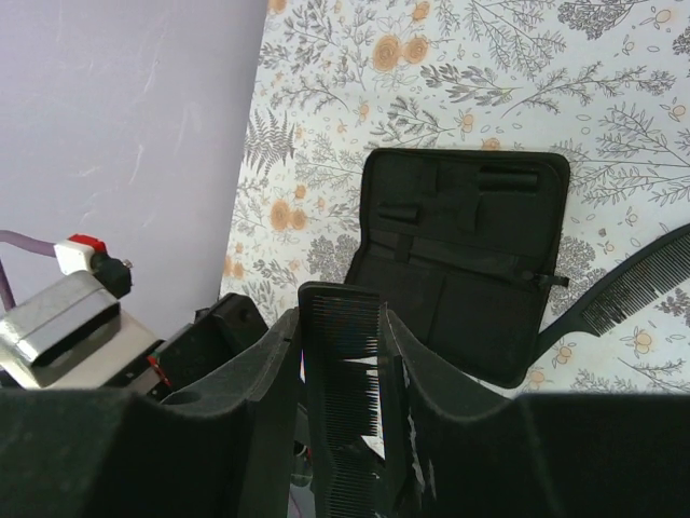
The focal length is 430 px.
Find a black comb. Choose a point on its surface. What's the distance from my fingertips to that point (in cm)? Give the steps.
Where the fingertips would meet: at (341, 318), depth ≈ 14.9 cm
Black comb: at (660, 267), depth ≈ 32.4 cm
Forward = object depth - fingertip depth = 32.4 - 14.9 = 17.5 cm
Right of the fingertips ≈ 24.5 cm
Down from the fingertips ≈ -1.7 cm
Straight-line distance = √(forward² + right² + down²) = √(17.5² + 24.5² + (-1.7)²) = 30.2 cm
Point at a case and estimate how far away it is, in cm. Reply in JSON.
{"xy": [460, 226], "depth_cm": 42.4}
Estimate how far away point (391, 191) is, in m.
0.477
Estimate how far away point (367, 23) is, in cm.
49.8
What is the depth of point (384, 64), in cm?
48.5
